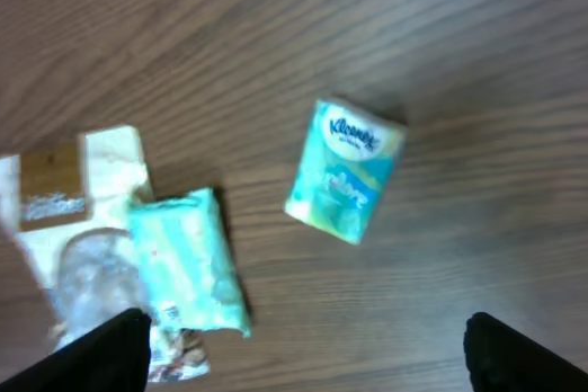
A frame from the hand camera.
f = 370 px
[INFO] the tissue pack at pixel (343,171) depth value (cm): 20.8
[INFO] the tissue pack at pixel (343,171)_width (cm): 5.2
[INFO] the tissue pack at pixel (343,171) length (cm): 7.5
